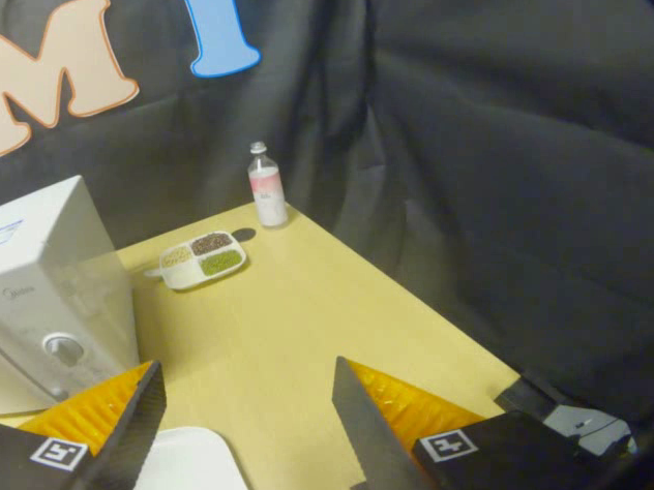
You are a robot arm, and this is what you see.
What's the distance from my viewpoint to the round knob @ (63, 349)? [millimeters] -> about 232 millimeters
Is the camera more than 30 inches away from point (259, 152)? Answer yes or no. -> no
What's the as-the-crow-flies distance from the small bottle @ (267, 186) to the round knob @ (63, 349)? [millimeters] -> about 463 millimeters
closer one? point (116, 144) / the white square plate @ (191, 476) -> the white square plate @ (191, 476)
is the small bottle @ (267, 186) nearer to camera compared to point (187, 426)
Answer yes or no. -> no
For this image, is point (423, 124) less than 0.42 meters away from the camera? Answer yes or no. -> no
